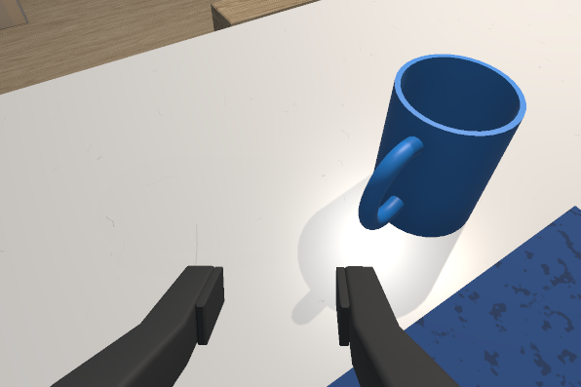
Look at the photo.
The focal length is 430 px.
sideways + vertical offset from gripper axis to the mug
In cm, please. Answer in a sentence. The planar move that aligns the end effector with the mug is 7.1 centimeters to the right and 1.9 centimeters up.
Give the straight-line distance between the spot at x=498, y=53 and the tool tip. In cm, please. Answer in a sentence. From the fingertips, the distance to the spot at x=498, y=53 comes to 36.3 centimeters.
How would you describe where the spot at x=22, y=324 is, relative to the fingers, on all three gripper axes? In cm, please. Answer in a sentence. The three-part move needed to put the fingertips on the spot at x=22, y=324 is 13.7 centimeters to the left, 6.6 centimeters down and 8.3 centimeters forward.
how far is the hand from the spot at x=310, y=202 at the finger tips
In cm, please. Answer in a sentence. The gap from the gripper tips to the spot at x=310, y=202 is around 15.6 centimeters.
